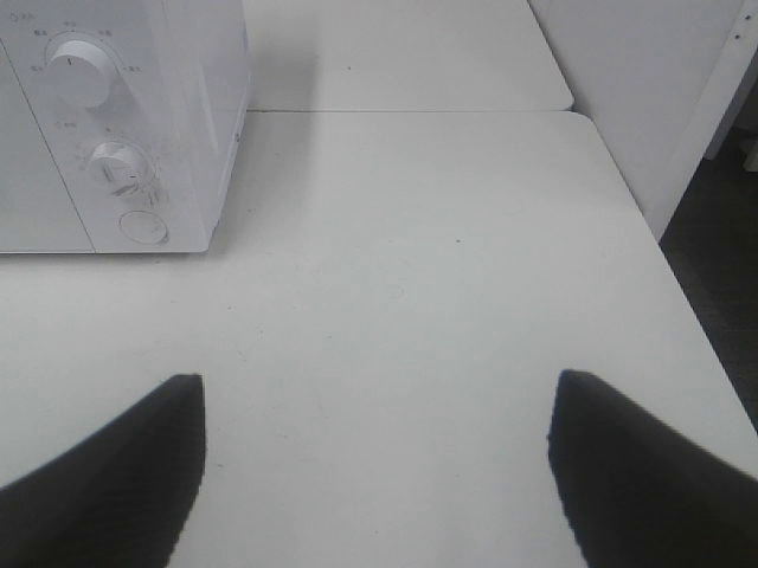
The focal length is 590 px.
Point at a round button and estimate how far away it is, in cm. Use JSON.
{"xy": [143, 227], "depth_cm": 47.5}
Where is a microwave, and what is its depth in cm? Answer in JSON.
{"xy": [124, 95], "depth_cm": 39.1}
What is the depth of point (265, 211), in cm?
56.1
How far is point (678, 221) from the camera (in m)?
1.571
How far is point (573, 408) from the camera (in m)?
0.109
